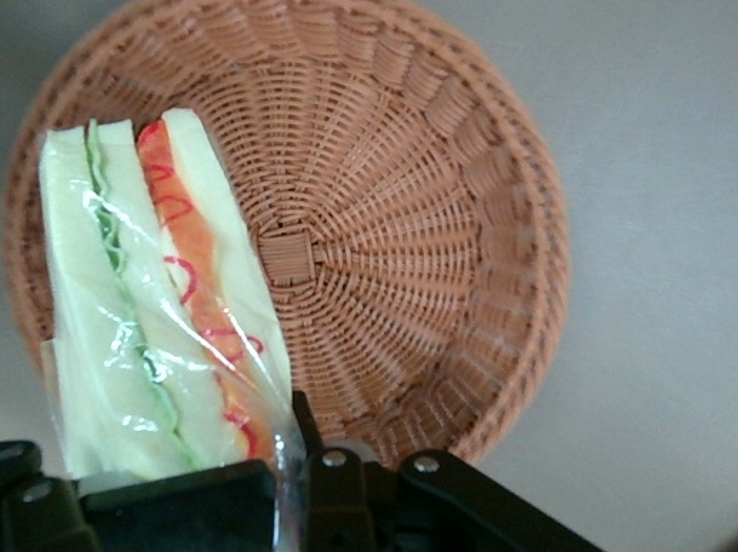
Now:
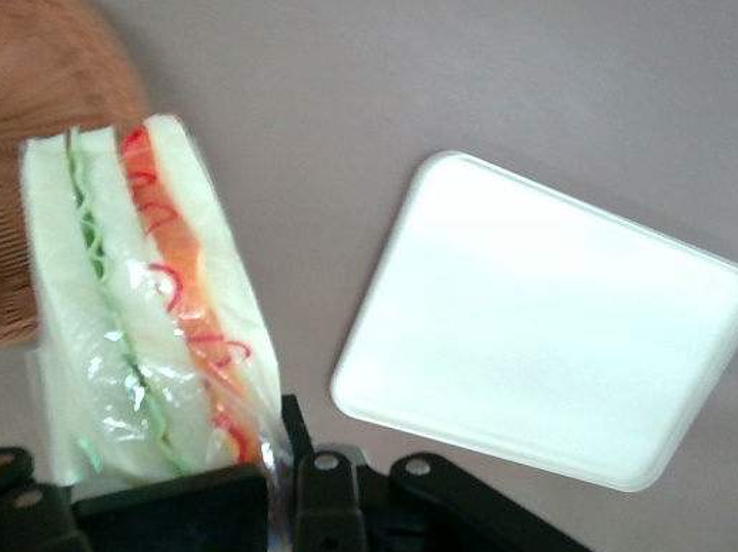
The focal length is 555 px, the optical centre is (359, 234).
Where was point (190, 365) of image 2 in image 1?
moved
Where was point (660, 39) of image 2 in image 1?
out of view
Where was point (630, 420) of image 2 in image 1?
out of view
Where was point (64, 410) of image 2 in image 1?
moved
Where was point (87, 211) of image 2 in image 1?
moved
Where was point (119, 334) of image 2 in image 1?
moved
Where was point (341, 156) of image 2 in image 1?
[728, 430]
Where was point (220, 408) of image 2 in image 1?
moved
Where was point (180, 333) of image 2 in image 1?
moved
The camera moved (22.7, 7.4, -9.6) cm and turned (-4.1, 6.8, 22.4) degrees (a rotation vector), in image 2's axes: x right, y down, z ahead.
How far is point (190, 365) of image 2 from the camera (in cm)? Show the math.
Match in image 1: it moved, so can't triangulate
Estimated depth ≈ 12.8 cm
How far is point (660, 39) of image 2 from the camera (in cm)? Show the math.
Match in image 1: out of view, so can't triangulate
Estimated depth ≈ 47.8 cm
